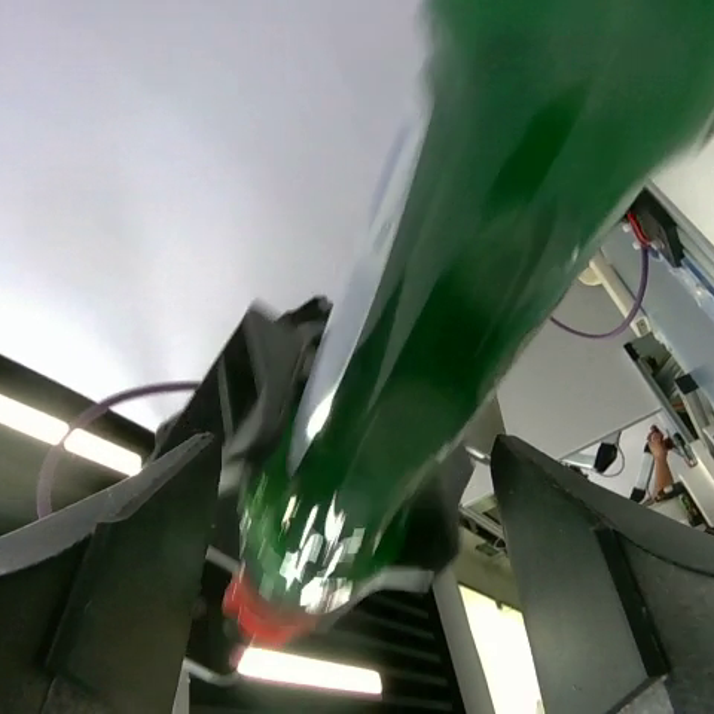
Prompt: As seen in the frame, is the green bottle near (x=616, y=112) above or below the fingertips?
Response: Above

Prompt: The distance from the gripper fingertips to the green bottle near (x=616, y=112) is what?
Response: About 0.096 metres

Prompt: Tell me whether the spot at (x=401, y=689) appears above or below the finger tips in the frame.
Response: Below

